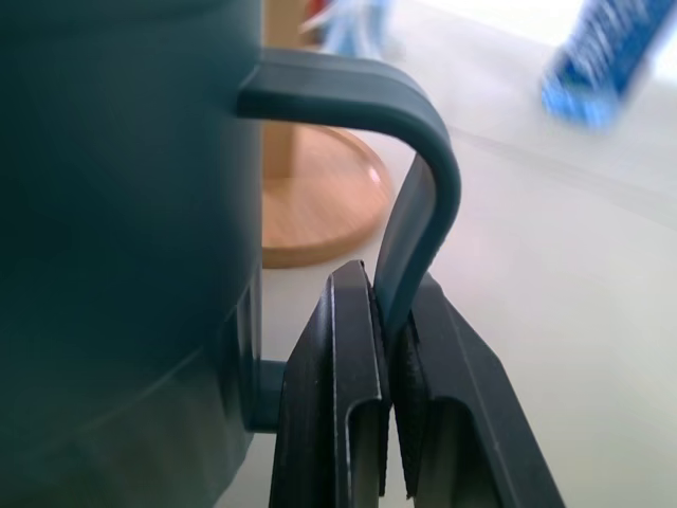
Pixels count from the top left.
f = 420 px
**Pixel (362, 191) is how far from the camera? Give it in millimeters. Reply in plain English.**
Depth: 232mm.

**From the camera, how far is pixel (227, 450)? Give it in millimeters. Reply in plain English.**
84mm or so.

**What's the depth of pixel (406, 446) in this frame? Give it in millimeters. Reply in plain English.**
I'd estimate 66mm.

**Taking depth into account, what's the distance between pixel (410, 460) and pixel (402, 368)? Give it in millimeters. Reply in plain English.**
Looks like 14mm.

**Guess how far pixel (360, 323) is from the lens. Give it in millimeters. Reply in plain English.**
The camera is 67mm from pixel (360, 323).

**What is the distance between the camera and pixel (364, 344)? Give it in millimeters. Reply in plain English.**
That's 63mm.

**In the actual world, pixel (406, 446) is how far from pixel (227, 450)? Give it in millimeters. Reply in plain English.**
Straight line: 38mm.

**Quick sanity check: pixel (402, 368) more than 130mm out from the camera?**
No

